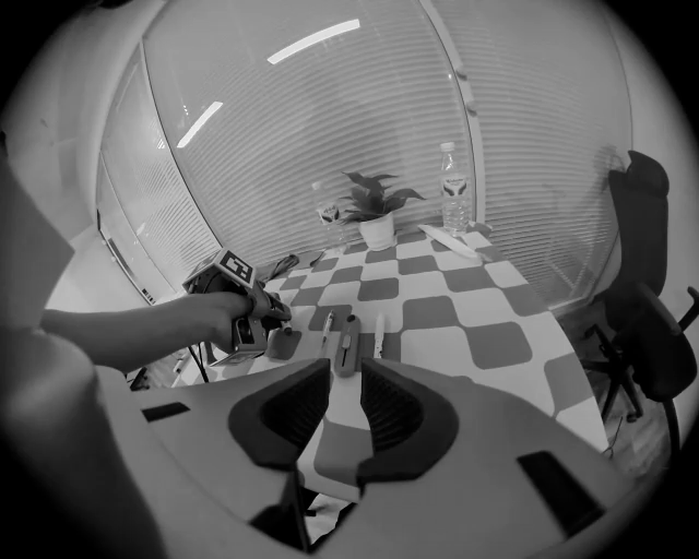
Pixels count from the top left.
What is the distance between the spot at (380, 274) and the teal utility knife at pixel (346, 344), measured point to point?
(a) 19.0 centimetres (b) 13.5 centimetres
(a)
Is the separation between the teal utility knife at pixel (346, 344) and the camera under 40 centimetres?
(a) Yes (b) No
(a)
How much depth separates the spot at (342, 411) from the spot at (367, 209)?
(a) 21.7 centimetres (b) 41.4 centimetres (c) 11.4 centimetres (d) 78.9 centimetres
(a)
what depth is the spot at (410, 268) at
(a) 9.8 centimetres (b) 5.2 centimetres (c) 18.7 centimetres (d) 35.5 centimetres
(d)
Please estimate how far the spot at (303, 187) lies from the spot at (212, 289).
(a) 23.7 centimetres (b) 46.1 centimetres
(b)
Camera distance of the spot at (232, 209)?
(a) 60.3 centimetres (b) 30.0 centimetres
(a)
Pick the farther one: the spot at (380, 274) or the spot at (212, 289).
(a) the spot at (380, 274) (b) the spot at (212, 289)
(a)
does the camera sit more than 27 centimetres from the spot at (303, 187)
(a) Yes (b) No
(a)
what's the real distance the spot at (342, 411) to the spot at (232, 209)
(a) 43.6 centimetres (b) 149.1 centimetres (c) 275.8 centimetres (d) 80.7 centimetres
(d)
